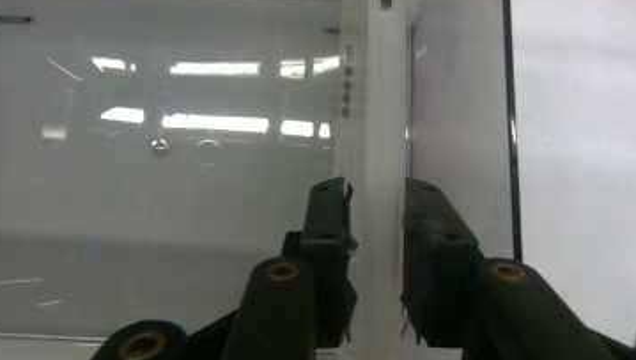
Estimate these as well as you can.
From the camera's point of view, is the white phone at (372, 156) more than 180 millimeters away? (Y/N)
N

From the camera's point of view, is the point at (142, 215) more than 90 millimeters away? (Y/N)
Y

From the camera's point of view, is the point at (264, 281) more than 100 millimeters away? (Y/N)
N

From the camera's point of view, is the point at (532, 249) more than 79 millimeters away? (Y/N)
Y

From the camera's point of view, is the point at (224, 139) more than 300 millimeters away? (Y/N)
N

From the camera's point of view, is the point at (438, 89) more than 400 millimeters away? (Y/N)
N

